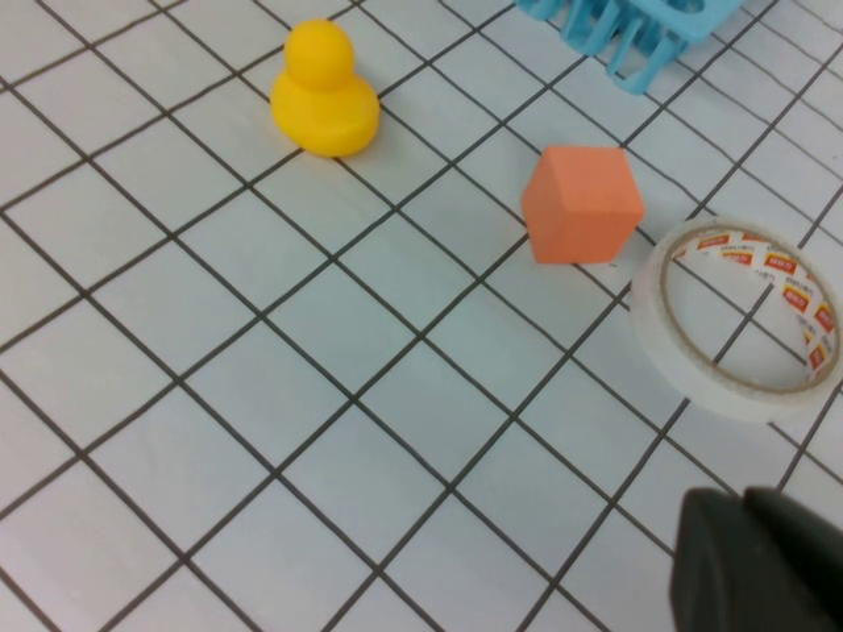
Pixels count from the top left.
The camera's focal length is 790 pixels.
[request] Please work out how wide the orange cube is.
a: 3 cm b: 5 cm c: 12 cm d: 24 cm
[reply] b
